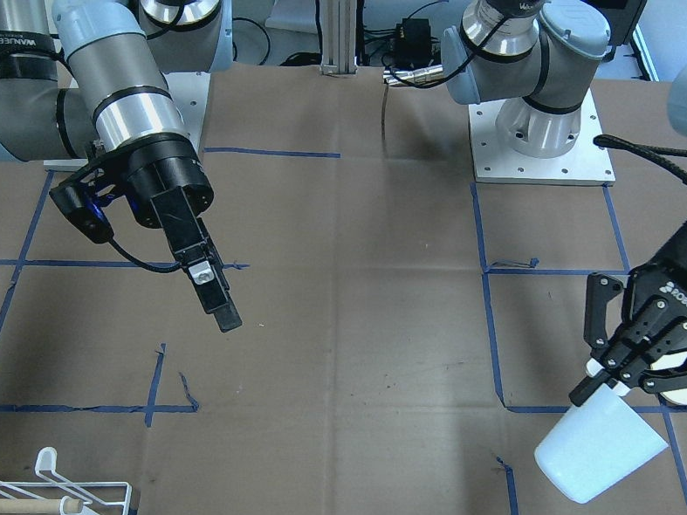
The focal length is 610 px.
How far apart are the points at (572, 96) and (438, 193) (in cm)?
26.8
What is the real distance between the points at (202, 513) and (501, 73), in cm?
76.3
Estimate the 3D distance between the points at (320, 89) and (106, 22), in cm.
64.3
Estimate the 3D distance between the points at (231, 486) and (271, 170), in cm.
55.2
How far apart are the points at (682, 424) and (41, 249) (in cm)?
100.4
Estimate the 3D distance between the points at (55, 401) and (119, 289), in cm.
19.3
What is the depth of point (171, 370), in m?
0.87
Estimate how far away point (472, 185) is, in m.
1.07
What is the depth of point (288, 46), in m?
2.27
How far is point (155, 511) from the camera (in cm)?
77.0
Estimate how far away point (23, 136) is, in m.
0.65
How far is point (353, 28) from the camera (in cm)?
110.8
